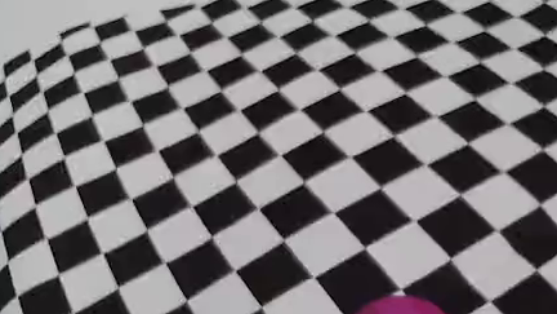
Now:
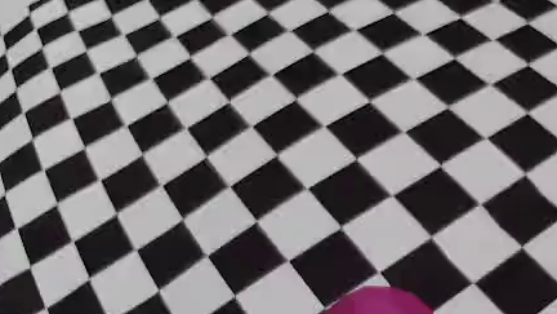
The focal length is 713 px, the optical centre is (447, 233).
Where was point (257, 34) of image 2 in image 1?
[285, 71]
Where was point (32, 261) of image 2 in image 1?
[61, 270]
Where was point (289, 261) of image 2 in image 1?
[315, 278]
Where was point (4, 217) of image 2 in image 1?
[33, 228]
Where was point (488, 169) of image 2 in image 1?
[505, 199]
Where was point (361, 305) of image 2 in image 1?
[385, 311]
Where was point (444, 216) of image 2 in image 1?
[463, 241]
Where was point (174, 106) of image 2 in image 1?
[205, 135]
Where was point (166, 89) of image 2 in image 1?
[197, 119]
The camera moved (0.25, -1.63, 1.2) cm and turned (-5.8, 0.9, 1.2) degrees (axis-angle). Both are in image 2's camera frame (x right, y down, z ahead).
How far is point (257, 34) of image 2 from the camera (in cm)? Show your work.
In image 1: (285, 71)
Lens distortion: too large to triangulate
Depth ≈ 28.2 cm
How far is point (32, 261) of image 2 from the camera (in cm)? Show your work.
In image 1: (61, 270)
Lens distortion: too large to triangulate
Depth ≈ 21.3 cm
